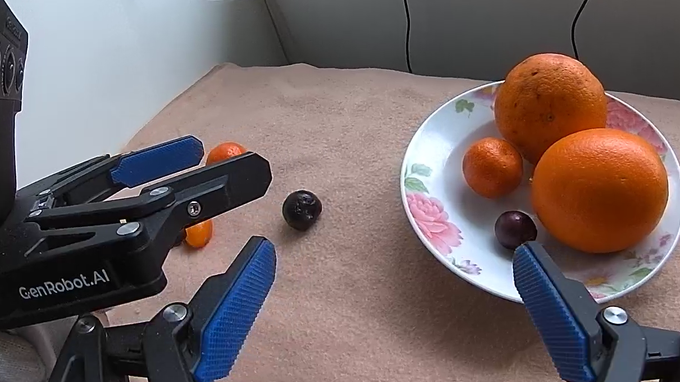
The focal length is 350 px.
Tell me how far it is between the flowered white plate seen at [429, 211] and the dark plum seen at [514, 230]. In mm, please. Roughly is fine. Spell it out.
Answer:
forty-eight millimetres
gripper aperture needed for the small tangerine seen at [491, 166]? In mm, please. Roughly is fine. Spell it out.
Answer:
thirty-seven millimetres
